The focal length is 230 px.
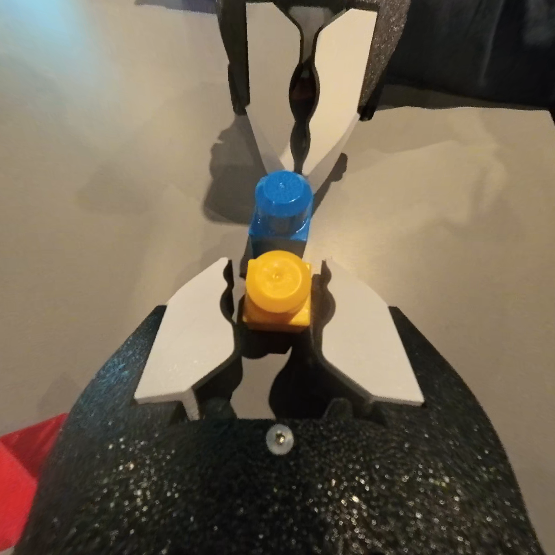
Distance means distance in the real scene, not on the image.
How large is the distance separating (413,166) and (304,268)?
0.516 ft

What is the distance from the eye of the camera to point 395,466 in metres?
0.046

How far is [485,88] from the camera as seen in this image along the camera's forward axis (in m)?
0.203

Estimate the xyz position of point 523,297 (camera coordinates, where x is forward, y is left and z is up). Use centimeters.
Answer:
(15.2, -16.1, -1.3)

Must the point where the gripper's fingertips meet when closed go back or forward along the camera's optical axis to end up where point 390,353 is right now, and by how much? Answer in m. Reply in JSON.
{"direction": "back", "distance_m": 0.071}

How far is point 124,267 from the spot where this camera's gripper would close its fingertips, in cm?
10.2

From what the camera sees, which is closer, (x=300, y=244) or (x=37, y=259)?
(x=300, y=244)

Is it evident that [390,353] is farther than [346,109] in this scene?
No

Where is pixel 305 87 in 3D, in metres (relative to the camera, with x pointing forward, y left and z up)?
(0.162, -0.020, 0.132)

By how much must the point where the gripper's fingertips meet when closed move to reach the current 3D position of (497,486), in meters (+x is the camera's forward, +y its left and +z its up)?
(-0.097, -0.044, -0.051)

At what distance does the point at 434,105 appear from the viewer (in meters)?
0.208

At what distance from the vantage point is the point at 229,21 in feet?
0.370

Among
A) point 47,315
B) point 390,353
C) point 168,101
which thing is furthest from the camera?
point 168,101

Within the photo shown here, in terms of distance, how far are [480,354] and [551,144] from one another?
198 millimetres

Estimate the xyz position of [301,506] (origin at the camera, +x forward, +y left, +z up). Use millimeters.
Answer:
(41, -4, -40)

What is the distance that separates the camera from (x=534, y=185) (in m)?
0.182

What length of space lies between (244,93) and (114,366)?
0.449 ft

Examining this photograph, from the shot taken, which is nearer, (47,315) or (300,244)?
(300,244)

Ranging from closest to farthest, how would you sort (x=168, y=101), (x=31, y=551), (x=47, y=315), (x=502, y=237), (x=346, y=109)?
(x=31, y=551) < (x=346, y=109) < (x=47, y=315) < (x=502, y=237) < (x=168, y=101)

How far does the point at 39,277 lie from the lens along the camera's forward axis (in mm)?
151

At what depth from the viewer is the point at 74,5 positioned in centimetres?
24.8

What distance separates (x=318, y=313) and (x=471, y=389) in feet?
0.316

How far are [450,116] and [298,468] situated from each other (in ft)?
0.922

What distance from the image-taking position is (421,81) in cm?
21.1

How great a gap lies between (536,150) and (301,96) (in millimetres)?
201

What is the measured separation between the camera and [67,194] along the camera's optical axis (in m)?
0.172

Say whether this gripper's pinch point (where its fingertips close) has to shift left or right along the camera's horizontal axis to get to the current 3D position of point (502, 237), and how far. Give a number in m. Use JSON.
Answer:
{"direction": "right", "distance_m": 0.161}
